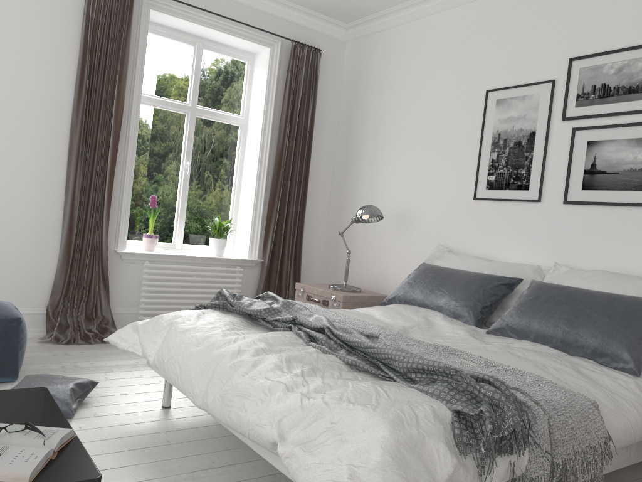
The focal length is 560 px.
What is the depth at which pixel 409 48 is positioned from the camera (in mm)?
4801

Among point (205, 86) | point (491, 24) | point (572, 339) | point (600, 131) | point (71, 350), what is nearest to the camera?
point (572, 339)

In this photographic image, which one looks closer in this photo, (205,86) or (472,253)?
(472,253)

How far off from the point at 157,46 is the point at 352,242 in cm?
244

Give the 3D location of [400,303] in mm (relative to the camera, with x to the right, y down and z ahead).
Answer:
(532, 415, 3701)

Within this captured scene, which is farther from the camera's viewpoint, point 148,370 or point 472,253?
point 472,253

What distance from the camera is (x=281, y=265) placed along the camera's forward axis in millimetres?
5216

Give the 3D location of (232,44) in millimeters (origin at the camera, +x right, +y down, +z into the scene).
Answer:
(-814, -1799, 5104)

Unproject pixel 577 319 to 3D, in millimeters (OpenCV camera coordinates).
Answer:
(1273, 390, 2757)

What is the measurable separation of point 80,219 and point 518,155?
3.23 meters

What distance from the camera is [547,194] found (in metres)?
3.65

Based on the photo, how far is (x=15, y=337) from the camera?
305 cm

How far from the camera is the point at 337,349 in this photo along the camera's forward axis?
7.66 ft

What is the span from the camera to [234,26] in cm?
481

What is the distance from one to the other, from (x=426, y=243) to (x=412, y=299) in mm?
975

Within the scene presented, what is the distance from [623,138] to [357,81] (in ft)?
8.83

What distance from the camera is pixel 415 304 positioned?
11.8 feet

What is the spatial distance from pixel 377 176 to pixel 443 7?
1.48 metres

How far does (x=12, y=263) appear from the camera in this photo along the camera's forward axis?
3976mm

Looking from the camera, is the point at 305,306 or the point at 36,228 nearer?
the point at 305,306

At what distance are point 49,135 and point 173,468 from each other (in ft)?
9.24

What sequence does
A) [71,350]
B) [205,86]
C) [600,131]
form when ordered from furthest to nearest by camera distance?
[205,86] > [71,350] > [600,131]

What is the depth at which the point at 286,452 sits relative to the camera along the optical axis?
1.67 m
